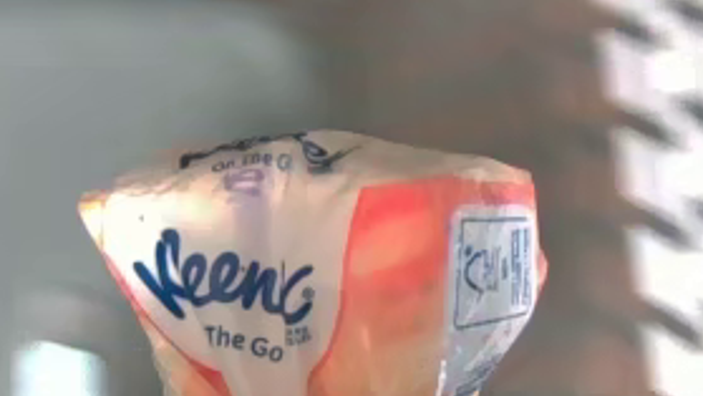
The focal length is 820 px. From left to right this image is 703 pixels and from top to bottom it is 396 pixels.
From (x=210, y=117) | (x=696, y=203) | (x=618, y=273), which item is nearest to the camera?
(x=696, y=203)

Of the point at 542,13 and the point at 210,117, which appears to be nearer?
the point at 542,13

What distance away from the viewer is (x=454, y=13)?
0.340 metres

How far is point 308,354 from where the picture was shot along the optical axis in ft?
0.256

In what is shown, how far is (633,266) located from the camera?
298 mm

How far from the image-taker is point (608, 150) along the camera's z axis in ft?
0.985

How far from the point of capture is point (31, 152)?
34.4cm

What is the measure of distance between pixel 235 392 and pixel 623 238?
0.802 ft

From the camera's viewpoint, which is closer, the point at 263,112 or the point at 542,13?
the point at 542,13

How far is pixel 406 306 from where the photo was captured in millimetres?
79

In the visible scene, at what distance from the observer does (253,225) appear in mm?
79

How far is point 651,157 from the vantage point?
289mm

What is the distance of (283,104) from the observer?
41.8 centimetres

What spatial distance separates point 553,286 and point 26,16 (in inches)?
9.66

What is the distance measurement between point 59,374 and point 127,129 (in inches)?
4.36

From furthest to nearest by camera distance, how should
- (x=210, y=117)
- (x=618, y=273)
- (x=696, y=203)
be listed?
(x=210, y=117) > (x=618, y=273) > (x=696, y=203)

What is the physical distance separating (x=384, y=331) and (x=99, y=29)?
321 millimetres

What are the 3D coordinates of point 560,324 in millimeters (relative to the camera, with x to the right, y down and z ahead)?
(81, 49, 320)

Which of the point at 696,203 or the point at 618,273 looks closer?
the point at 696,203

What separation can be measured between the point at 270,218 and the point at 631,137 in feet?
0.792

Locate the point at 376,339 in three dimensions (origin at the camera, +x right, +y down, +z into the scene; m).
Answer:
(0.002, 0.013, 0.078)

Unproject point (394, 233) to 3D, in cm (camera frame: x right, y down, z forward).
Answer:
(0.4, 0.3, 7.8)

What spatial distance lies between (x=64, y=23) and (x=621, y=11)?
0.755 feet
